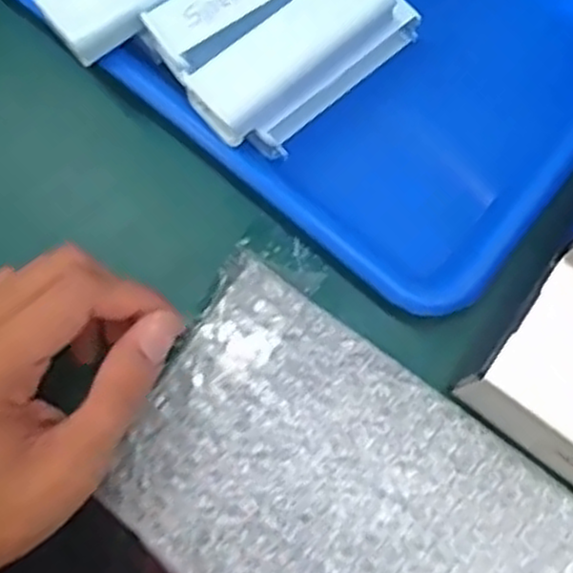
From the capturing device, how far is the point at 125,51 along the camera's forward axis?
0.35m

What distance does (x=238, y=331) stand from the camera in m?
0.35

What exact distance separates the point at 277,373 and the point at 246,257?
56 mm

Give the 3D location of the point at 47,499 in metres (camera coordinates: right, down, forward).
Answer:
(-0.087, 0.076, 0.305)

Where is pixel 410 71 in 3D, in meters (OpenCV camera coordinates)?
(0.066, -0.115, 0.377)

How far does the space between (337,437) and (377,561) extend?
5.1 cm

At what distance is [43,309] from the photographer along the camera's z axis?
0.30 m

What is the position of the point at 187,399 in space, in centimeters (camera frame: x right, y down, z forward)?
(-4.1, 4.7, 34.4)

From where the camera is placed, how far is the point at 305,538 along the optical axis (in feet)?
1.08

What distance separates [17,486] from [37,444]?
0.02 meters

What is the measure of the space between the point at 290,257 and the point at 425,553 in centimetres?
14.0

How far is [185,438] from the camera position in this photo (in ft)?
1.12

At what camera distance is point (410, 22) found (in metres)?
0.35

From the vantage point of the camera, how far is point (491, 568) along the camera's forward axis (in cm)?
32.5

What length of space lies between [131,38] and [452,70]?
6.48 inches

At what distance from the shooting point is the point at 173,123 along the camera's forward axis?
1.181 ft

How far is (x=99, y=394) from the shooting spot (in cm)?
30.7

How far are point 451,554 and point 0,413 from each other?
0.19 meters
